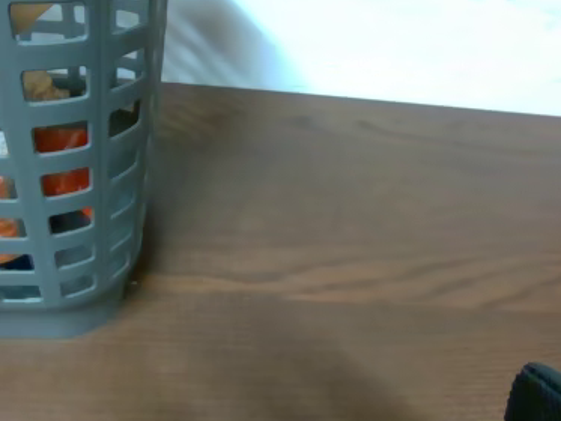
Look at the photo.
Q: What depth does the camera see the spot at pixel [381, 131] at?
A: 55.2 centimetres
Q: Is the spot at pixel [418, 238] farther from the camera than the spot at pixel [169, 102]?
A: no
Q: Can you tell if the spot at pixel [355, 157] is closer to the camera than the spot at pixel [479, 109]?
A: yes
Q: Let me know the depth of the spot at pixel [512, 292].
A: 36.4 centimetres
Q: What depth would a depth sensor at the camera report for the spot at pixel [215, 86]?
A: 59.1 centimetres
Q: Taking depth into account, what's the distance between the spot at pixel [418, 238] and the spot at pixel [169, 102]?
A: 30.9 centimetres
